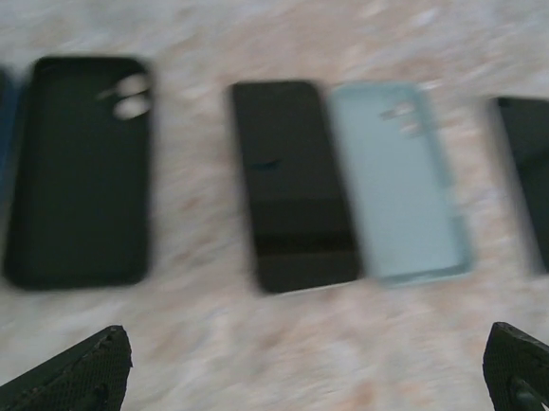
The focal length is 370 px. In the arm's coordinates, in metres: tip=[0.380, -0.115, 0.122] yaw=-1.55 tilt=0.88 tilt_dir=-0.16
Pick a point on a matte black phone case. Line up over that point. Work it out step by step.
Matte black phone case: pixel (79, 225)
Spot straight below the gripper: (260, 356)
Offset right in the image ~ -0.104 m
Offset up in the image ~ 0.067 m
Image right, in the arm's axes = (cos(yaw), sin(yaw)) = (cos(-1.55), sin(-1.55)) = (0.021, -1.000)
Image up, in the arm's axes = (-sin(yaw), cos(yaw)) = (1.000, 0.021)
Move = offset right * image right + offset up * image up = -0.104 * (0.021, -1.000) + 0.067 * (1.000, 0.021) = (0.065, 0.105) m
Target = tip + move = (0.380, -0.115) + (0.065, 0.105) = (0.445, -0.010) m
Distance to move = sqrt(0.065**2 + 0.105**2) = 0.123 m
Lined up before the move (within 0.02 m)? 0.123 >= 0.02, so no
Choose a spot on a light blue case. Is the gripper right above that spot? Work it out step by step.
Light blue case: pixel (410, 221)
Spot straight below the gripper: (260, 356)
Offset right in the image ~ 0.097 m
Offset up in the image ~ 0.086 m
Image right, in the arm's axes = (cos(yaw), sin(yaw)) = (cos(-1.55), sin(-1.55)) = (0.021, -1.000)
Image up, in the arm's axes = (-sin(yaw), cos(yaw)) = (1.000, 0.021)
Move = offset right * image right + offset up * image up = 0.097 * (0.021, -1.000) + 0.086 * (1.000, 0.021) = (0.088, -0.095) m
Target = tip + move = (0.380, -0.115) + (0.088, -0.095) = (0.468, -0.210) m
Distance to move = sqrt(0.088**2 + (-0.095)**2) = 0.129 m
Lined up (within 0.02 m)? 0.129 >= 0.02, so no
